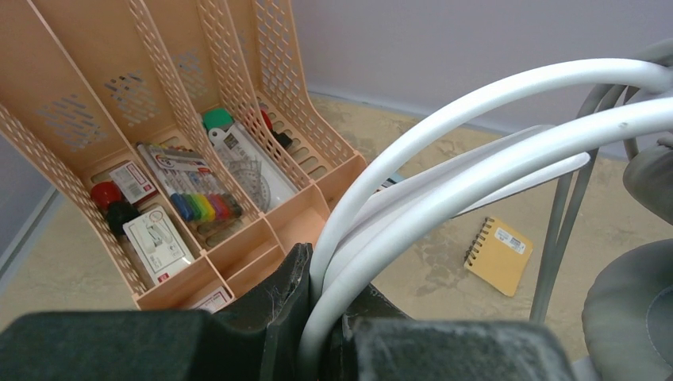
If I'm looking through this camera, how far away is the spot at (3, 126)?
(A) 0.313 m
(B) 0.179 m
(A) 0.313 m
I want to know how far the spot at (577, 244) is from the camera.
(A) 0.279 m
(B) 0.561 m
(B) 0.561 m
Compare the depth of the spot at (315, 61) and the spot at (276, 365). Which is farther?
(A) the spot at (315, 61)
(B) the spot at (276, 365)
(A) the spot at (315, 61)
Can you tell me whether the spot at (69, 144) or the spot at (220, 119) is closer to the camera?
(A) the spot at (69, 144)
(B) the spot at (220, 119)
(A) the spot at (69, 144)
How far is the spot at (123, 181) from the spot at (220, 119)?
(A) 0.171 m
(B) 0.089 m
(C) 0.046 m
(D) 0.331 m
(A) 0.171 m
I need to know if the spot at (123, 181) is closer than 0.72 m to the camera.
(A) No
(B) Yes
(B) Yes
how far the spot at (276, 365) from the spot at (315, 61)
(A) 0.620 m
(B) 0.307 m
(A) 0.620 m
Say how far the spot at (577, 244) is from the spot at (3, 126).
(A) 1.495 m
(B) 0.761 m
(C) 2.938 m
(B) 0.761 m
